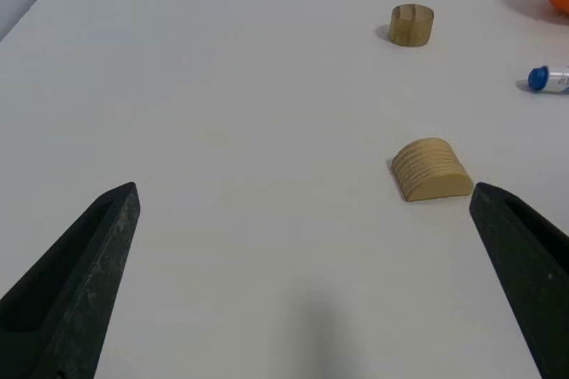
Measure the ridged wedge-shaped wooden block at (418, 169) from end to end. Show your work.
True span: about 3.5 cm
Endpoints: (393, 172), (461, 164)
Span in the image = sqrt((461 - 393)^2 + (172 - 164)^2) = 68 px
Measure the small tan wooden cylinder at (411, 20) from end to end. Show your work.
True span: about 3.3 cm
Endpoints: (407, 46), (415, 4)
Span in the image = sqrt((415 - 407)^2 + (46 - 4)^2) = 43 px
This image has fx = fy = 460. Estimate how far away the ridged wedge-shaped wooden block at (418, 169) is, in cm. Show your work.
Depth = focal length * true span / span in the image = 460 * 3.5 / 68 = 23.7 cm
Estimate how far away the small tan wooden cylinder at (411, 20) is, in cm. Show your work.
Depth = focal length * true span / span in the image = 460 * 3.3 / 43 = 35.3 cm
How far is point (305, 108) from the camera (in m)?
0.303
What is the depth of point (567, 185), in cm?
24.3
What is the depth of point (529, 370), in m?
0.176
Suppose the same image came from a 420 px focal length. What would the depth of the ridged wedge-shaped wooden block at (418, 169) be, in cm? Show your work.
Depth = focal length * true span / span in the image = 420 * 3.5 / 68 = 21.6 cm
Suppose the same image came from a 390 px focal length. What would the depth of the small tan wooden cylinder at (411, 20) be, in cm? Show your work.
Depth = focal length * true span / span in the image = 390 * 3.3 / 43 = 29.9 cm
